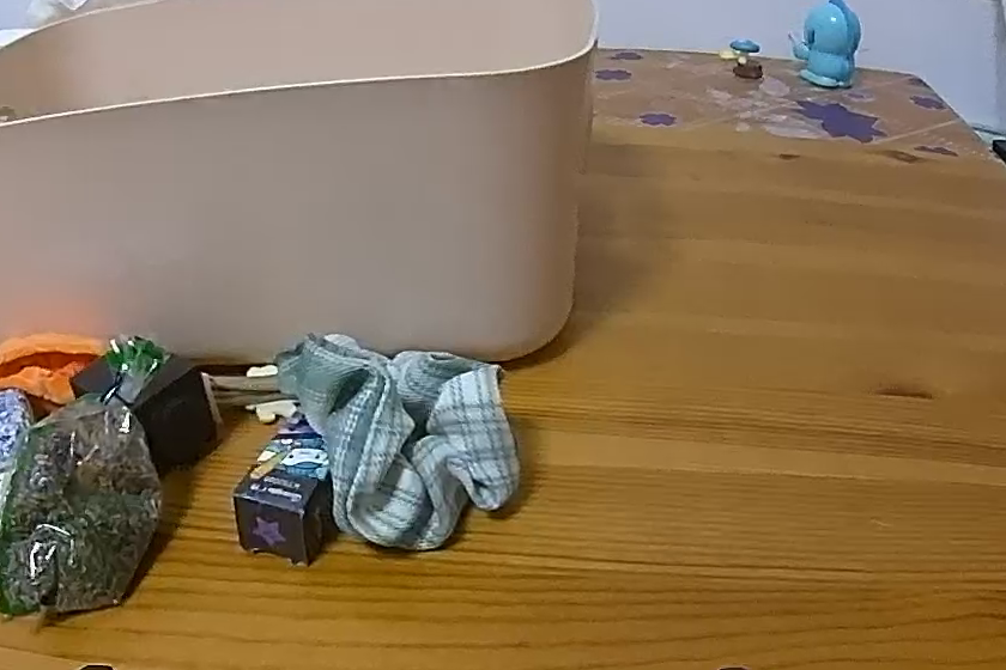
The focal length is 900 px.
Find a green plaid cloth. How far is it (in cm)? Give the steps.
Pixel: (417, 431)
Endpoints: (330, 458), (499, 392)
Size in pixels = √((499 - 330)² + (458 - 392)²) = 181 px
Real size ≈ 5.2 cm
Distance = focal length · real size / size in pixels = 900 · 5.2 / 181 = 25.9 cm
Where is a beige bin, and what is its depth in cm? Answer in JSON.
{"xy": [230, 171], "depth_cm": 27.8}
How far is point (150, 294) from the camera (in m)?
0.32
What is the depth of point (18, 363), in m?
0.33
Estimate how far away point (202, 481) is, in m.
0.30
